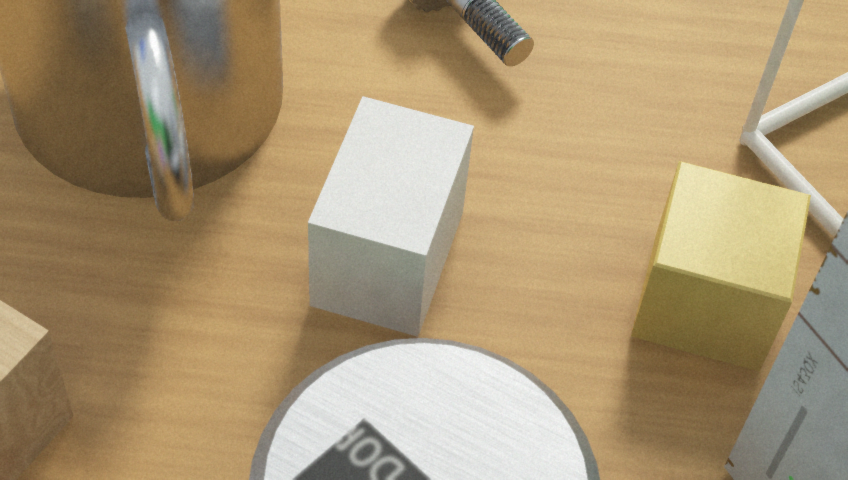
### What is the distance between the block at (388, 215) and the mug at (98, 97), measured point to point in mm?
86 mm.

### need distance the bolt at (489, 26) to the spot at pixel (484, 328)
Give it in mm.
101 mm.

### In three-dimensional space, how far apart are the spot at pixel (499, 334) and the spot at pixel (370, 162) in mm?
62 mm.

### Using depth, how far is the spot at pixel (393, 152) from the spot at pixel (810, 346) in mm?
126 mm.

